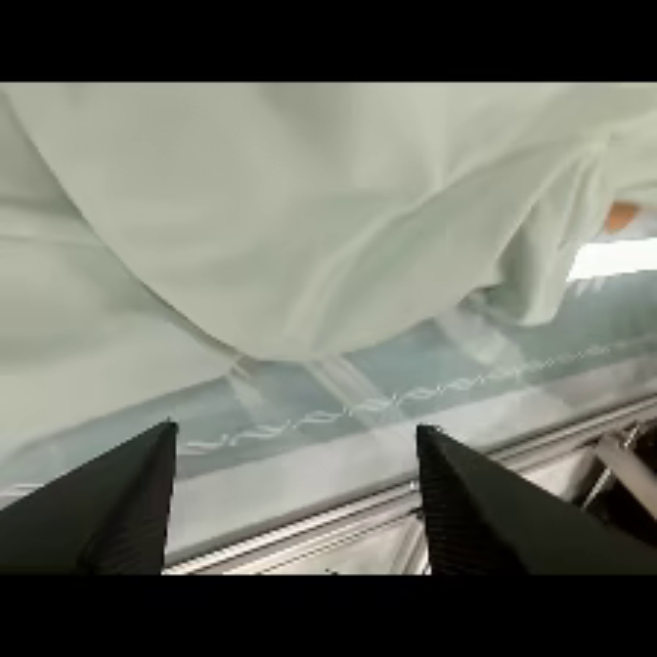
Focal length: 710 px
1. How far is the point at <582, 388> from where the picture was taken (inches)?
20.1
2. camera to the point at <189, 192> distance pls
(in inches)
9.4
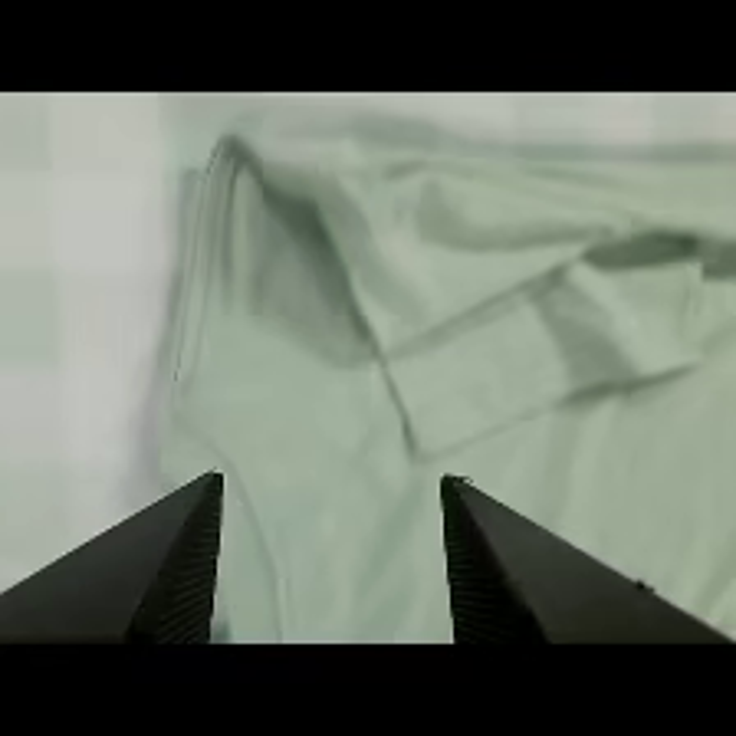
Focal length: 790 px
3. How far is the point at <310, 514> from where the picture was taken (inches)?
12.7
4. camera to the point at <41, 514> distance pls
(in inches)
11.2
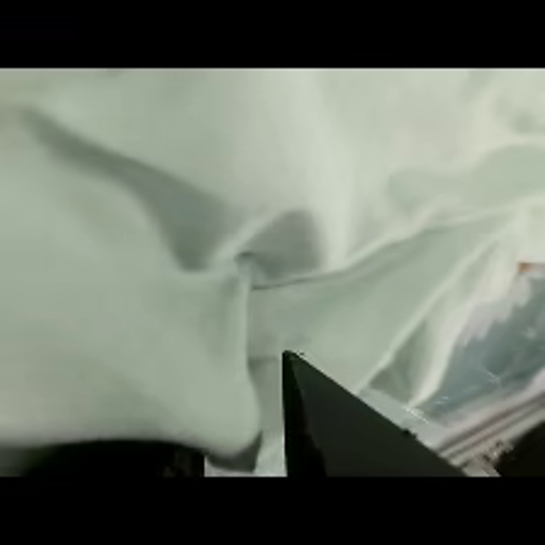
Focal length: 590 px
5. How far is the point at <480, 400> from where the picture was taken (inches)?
17.1
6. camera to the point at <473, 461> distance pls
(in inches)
19.0
